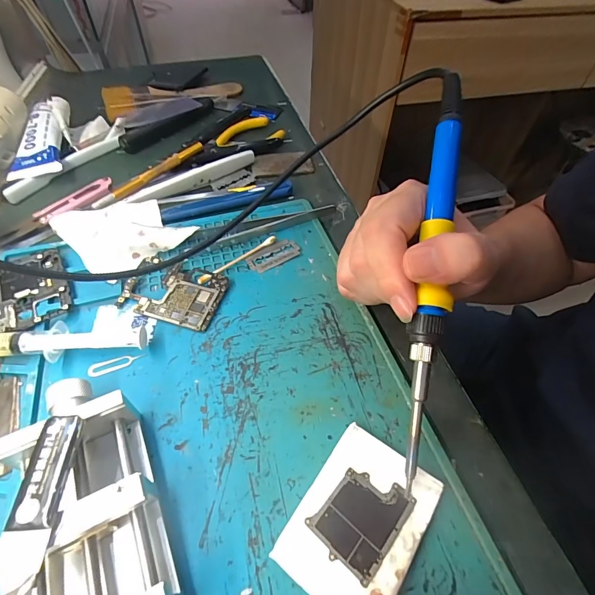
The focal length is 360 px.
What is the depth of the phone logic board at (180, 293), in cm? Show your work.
Edge pixels: (125, 280), (219, 306)
Actual size ~ 6.8 cm
Apparent size = sqrt((219 - 125)**2 + (306 - 280)**2) = 98 px
Depth = focal length * actual size / apparent size = 360 * 6.8 / 98 = 25.0 cm
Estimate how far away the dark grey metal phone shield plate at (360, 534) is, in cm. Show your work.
Edge pixels: (397, 483), (333, 559)
Actual size ~ 4.7 cm
Apparent size = sqrt((397 - 333)**2 + (559 - 483)**2) = 99 px
Depth = focal length * actual size / apparent size = 360 * 4.7 / 99 = 17.1 cm
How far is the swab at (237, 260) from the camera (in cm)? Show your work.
Edge pixels: (197, 282), (276, 237)
Actual size ~ 6.8 cm
Apparent size = sqrt((276 - 197)**2 + (282 - 237)**2) = 91 px
Depth = focal length * actual size / apparent size = 360 * 6.8 / 91 = 26.9 cm
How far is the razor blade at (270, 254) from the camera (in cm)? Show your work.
Edge pixels: (249, 269), (297, 244)
Actual size ~ 4.1 cm
Apparent size = sqrt((297 - 249)**2 + (269 - 244)**2) = 54 px
Depth = focal length * actual size / apparent size = 360 * 4.1 / 54 = 27.3 cm
